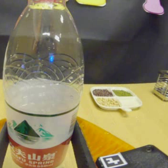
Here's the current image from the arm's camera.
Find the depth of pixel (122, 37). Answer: approximately 69.3 cm
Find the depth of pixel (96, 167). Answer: approximately 8.2 cm
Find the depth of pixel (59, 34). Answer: approximately 9.2 cm
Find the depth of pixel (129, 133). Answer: approximately 34.2 cm
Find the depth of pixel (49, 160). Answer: approximately 12.0 cm
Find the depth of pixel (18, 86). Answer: approximately 9.3 cm
